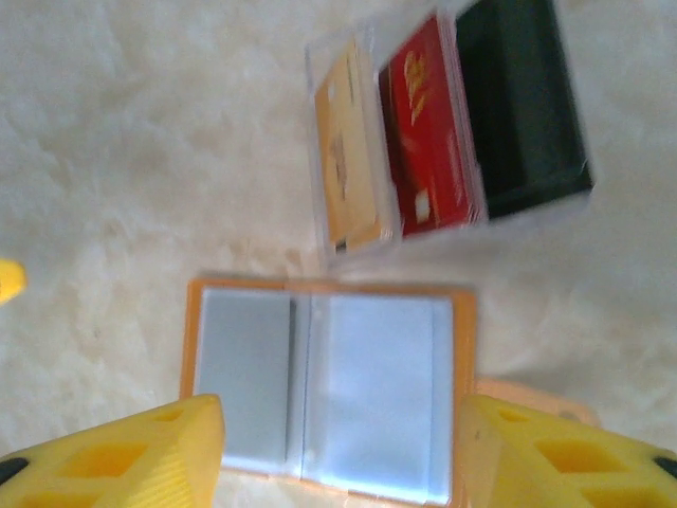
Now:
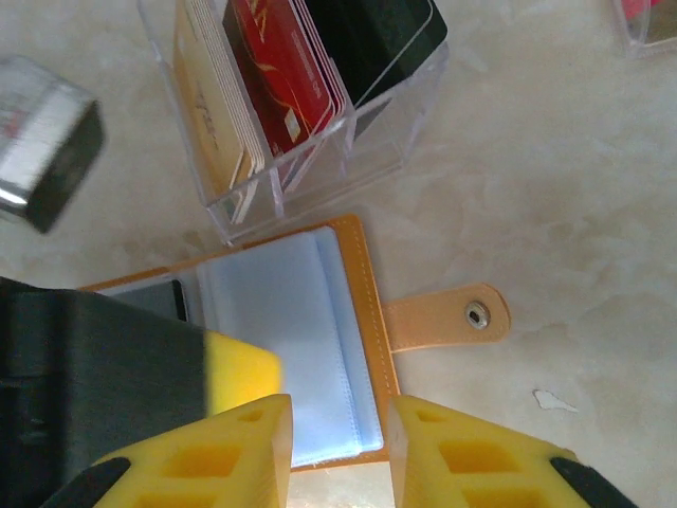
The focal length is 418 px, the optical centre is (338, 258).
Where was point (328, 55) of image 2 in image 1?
[477, 166]
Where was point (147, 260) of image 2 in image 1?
[248, 265]
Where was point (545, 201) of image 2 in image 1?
[624, 320]
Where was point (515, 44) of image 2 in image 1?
[638, 167]
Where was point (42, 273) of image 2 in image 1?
[153, 248]
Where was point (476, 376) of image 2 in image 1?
hidden
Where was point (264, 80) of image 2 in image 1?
[405, 156]
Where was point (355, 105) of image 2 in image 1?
[491, 217]
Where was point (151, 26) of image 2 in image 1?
[298, 51]
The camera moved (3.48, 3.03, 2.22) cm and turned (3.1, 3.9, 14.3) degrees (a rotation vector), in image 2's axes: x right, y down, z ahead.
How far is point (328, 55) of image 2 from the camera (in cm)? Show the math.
Match in image 1: (477, 166)
Lens distortion: small
Without the rotation = (477, 166) rotated by (-3.1, -3.9, -14.3) degrees = (422, 164)
Parallax in y = 164 - 55 = 109 px
Pixels from centre = 164 - 258 = -94 px
Depth = (focal length * move down - pixels from centre * move ahead) / parallax = (418 * 3.03 - (-94) * 2.22) / 109 = (1266.54 - (-208.68)) / 109 = 1475.22 / 109 = 13.5 cm
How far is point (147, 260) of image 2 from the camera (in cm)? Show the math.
Match in image 1: (248, 265)
Lens distortion: small
Without the rotation = (248, 265) rotated by (-3.1, -3.9, -14.3) degrees = (225, 314)
Parallax in x = 225 - 147 = 78 px
Pixels from centre = 225 - 338 = -113 px
Depth = (focal length * move right - pixels from centre * move ahead) / parallax = (418 * 3.48 - (-113) * 2.22) / 78 = (1454.64 - (-250.86)) / 78 = 1705.5 / 78 = 21.9 cm
